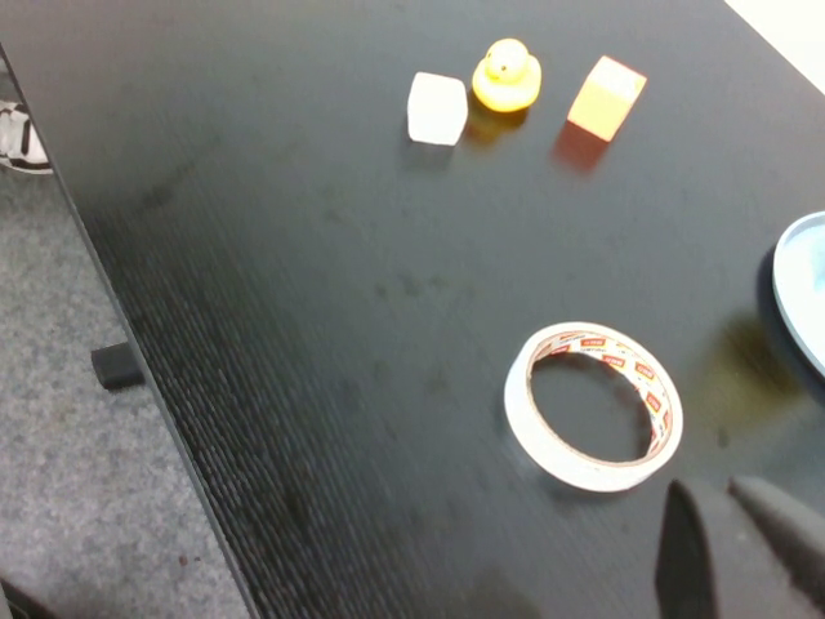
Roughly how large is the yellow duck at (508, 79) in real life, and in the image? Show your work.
Real size ≈ 4.3 cm
Edge pixels: (486, 56), (531, 102)
Size in pixels = √((531 - 486)² + (102 - 56)²) = 64 px
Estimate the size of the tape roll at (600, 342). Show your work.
Real size ≈ 8.6 cm
Edge pixels: (527, 341), (655, 470)
Size in pixels = √((655 - 527)² + (470 - 341)²) = 182 px
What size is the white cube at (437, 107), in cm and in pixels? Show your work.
Real size ≈ 4.1 cm
Edge pixels: (431, 143), (443, 76)
Size in pixels = √((443 - 431)² + (143 - 76)²) = 68 px
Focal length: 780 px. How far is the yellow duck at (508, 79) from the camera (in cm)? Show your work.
Distance = focal length × real size / size in pixels = 780 × 4.3 / 64 = 52.4 cm
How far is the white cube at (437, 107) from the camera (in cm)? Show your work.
Distance = focal length × real size / size in pixels = 780 × 4.1 / 68 = 47.0 cm
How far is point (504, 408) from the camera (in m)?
0.39
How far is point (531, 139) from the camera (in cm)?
51.2
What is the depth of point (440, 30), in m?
0.55
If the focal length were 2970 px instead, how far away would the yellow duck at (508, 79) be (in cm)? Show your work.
Distance = focal length × real size / size in pixels = 2970 × 4.3 / 64 = 199.5 cm
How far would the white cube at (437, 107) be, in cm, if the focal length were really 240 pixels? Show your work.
Distance = focal length × real size / size in pixels = 240 × 4.1 / 68 = 14.5 cm
